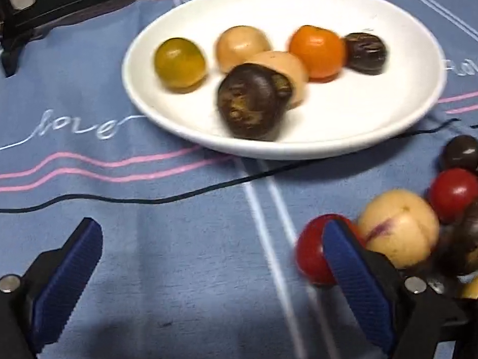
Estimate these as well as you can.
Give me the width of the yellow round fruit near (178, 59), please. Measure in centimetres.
3.6 centimetres
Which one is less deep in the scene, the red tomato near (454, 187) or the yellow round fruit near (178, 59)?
The red tomato
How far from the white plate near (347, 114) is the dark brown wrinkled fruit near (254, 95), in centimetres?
7.3 centimetres
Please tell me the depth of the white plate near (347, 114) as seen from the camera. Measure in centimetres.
19.6 centimetres
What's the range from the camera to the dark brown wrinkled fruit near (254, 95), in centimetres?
17.0 centimetres
